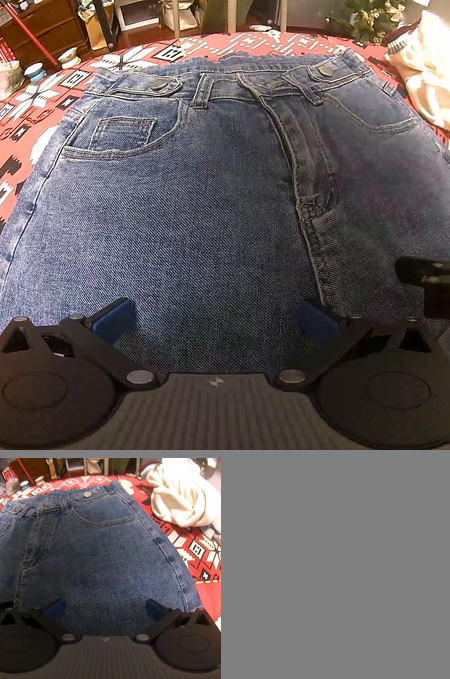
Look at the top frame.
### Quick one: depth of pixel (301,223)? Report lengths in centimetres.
I'd say 18.0 centimetres.

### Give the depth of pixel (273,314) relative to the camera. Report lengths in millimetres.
Its depth is about 157 millimetres.

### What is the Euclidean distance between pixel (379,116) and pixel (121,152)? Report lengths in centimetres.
It's about 27.2 centimetres.

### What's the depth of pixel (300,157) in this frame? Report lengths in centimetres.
Maybe 20.4 centimetres.

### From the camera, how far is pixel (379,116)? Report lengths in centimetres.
It's roughly 23.2 centimetres from the lens.

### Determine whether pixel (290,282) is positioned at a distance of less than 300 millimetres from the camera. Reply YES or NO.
YES

